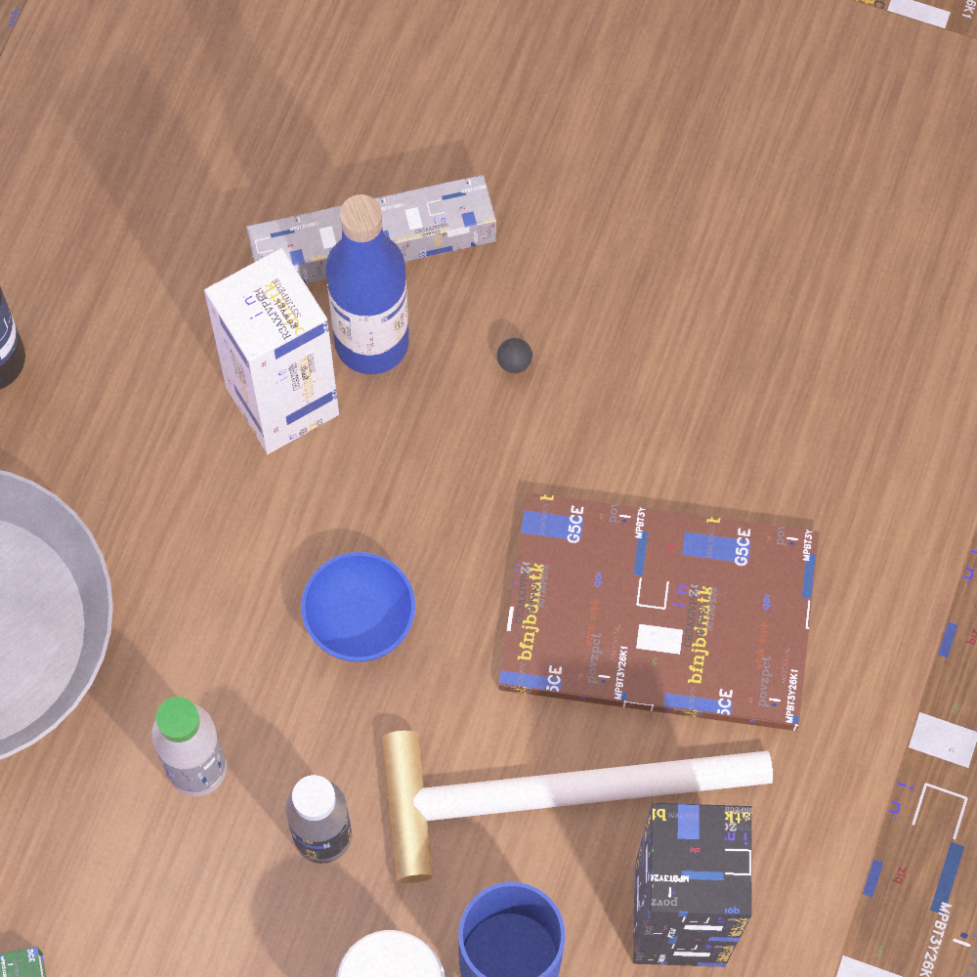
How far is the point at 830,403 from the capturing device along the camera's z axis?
83.91 inches

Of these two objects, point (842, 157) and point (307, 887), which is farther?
point (842, 157)

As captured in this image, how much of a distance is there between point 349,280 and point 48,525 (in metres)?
0.309

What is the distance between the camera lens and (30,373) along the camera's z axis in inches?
84.06

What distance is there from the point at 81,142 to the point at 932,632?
0.798 meters

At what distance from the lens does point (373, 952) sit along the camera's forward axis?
6.098ft

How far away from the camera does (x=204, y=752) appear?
1.924m

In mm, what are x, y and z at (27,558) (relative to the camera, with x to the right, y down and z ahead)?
(-358, 54, 2078)

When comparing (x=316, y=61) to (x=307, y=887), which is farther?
(x=316, y=61)

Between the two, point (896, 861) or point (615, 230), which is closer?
point (615, 230)

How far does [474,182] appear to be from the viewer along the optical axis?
2152 millimetres

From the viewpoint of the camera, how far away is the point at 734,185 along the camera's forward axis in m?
2.197

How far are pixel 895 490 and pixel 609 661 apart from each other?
10.67 inches

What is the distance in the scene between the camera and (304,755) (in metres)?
2.029

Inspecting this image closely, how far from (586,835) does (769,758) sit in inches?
5.85

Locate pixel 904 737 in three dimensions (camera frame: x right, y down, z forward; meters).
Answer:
(0.316, 0.189, 2.038)

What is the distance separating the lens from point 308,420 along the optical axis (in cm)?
209.8
